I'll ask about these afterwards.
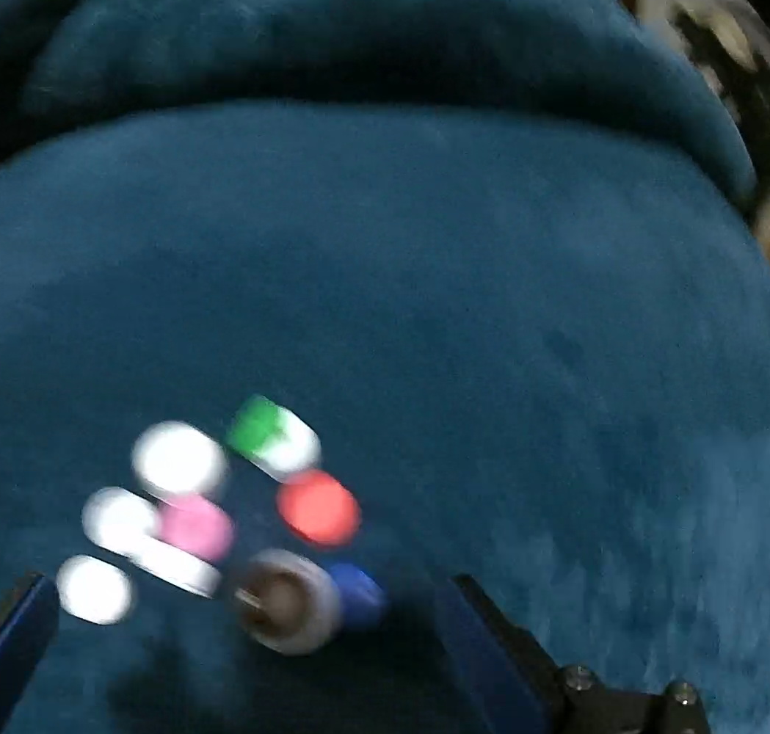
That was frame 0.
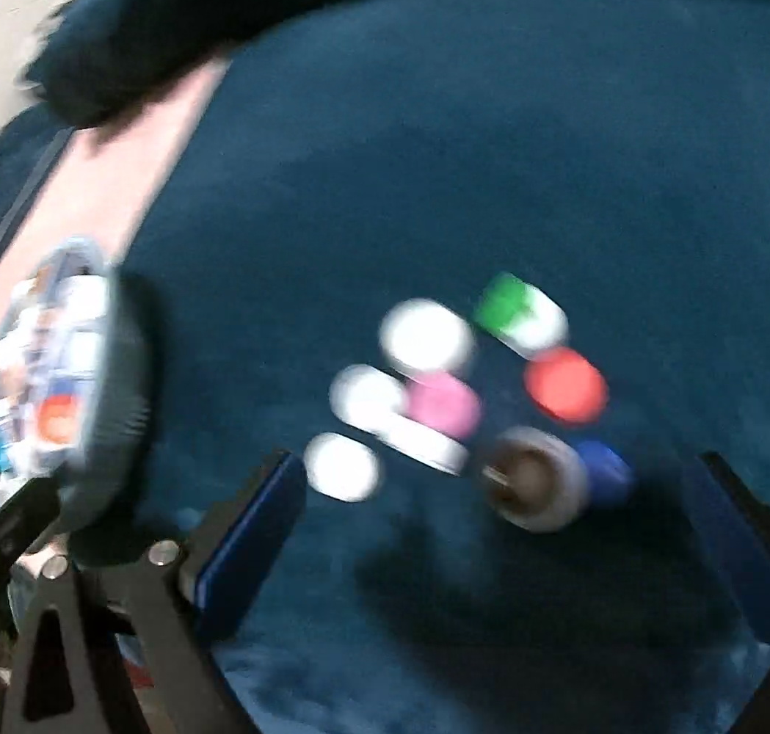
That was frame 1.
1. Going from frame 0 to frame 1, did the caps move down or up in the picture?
Up
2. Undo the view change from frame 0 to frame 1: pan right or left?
Right
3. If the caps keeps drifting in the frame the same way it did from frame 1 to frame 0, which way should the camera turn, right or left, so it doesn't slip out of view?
Left
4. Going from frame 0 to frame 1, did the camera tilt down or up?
Down
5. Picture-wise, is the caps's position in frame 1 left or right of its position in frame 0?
Right
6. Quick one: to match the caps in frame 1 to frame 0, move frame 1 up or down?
Down
